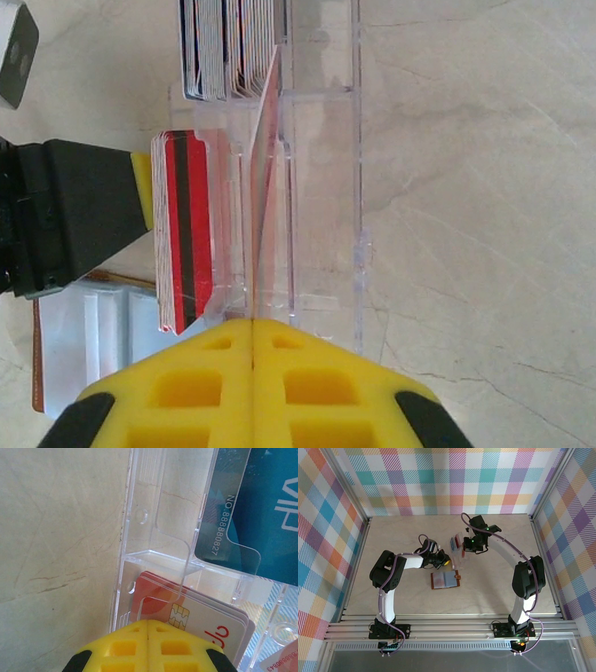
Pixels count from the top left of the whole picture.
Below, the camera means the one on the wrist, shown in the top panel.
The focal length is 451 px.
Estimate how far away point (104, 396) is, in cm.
6.3
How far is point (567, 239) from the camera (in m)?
0.184
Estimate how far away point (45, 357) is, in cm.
28.2
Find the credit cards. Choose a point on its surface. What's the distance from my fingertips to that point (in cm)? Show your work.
Where the fingertips would meet: pixel (252, 344), depth ≈ 9.3 cm
Credit cards: pixel (184, 231), depth ≈ 19.4 cm
Forward = object depth - fingertip depth = 19.4 - 9.3 = 10.1 cm
Right of the fingertips ≈ -2.8 cm
Down from the fingertips ≈ -1.1 cm
Distance = √(forward² + right² + down²) = √(10.1² + (-2.8)² + (-1.1)²) = 10.5 cm
